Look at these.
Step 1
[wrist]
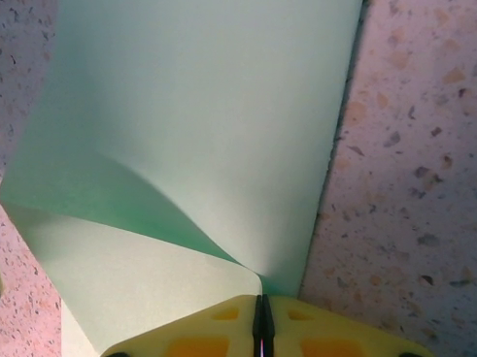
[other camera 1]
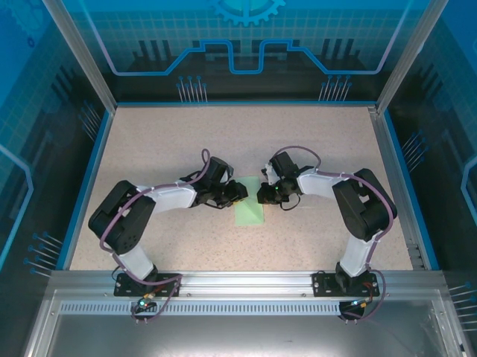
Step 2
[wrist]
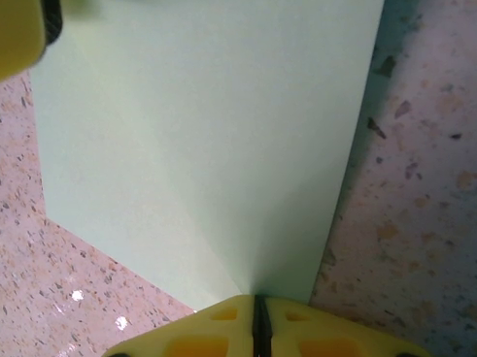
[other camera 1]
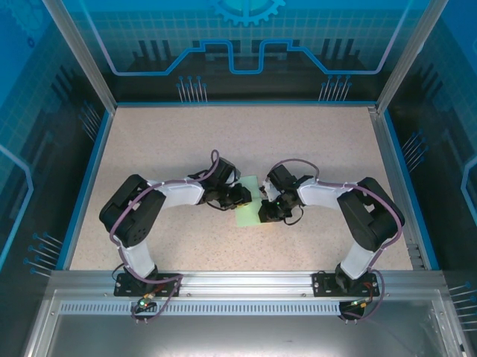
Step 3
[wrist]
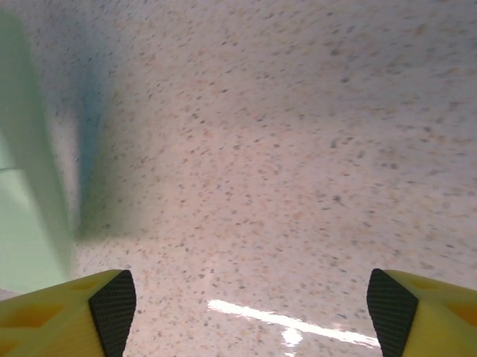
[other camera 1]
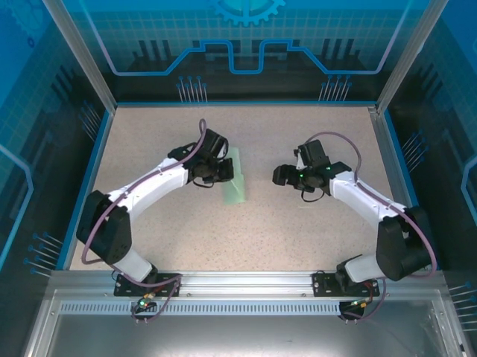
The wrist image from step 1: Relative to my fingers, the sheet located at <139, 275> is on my left.
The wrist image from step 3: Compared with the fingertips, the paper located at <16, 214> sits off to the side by 0.137 meters left.
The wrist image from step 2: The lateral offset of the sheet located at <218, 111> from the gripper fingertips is 0.009 meters left.
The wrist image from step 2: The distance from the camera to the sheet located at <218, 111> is 0.078 meters.
